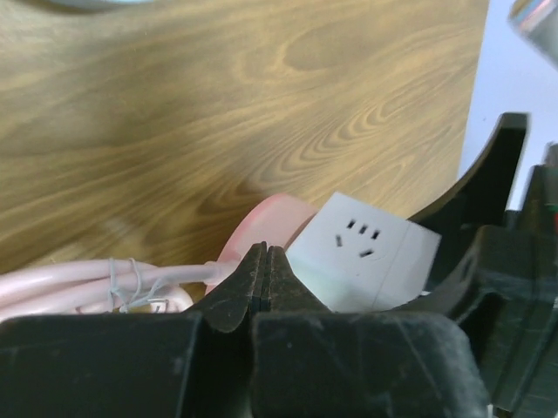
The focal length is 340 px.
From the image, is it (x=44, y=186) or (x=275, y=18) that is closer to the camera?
(x=44, y=186)

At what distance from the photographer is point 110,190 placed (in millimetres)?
161

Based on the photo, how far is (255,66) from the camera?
0.649 ft

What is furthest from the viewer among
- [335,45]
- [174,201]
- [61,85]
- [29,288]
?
[335,45]

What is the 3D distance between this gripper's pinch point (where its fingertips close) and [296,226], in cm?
2.6

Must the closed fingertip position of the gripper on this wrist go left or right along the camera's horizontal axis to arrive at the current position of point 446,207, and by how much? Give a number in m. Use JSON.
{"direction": "right", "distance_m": 0.084}

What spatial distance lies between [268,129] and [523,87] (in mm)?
437

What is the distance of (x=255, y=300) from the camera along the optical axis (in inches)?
3.35

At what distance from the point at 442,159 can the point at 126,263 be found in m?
0.457

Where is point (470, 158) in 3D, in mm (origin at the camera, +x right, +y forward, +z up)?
(315, 565, 93)

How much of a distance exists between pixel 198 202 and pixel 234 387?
0.149 metres

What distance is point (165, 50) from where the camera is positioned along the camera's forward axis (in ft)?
0.520

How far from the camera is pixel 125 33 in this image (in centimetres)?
14.5

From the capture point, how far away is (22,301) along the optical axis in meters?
0.103

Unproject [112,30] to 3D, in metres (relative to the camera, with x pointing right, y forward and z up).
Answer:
(-0.070, 0.141, 0.077)

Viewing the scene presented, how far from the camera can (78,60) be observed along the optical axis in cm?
13.5

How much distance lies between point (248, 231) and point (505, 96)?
498 mm

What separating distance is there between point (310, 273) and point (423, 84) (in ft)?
0.994

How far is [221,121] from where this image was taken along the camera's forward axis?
0.194 m

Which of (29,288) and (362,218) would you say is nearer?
(29,288)

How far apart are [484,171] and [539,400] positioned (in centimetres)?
9.2

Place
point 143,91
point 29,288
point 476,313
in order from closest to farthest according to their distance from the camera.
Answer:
1. point 476,313
2. point 29,288
3. point 143,91

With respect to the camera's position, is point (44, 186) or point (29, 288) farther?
point (44, 186)

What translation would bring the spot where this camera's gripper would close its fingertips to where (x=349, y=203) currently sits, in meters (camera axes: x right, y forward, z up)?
(0.041, 0.026, 0.022)

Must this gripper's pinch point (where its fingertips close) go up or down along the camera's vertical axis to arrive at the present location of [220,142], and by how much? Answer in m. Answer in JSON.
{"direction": "up", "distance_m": 0.058}

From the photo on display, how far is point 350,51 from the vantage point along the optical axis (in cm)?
25.6

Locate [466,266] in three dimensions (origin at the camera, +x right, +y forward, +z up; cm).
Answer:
(5.1, 9.3, -1.5)
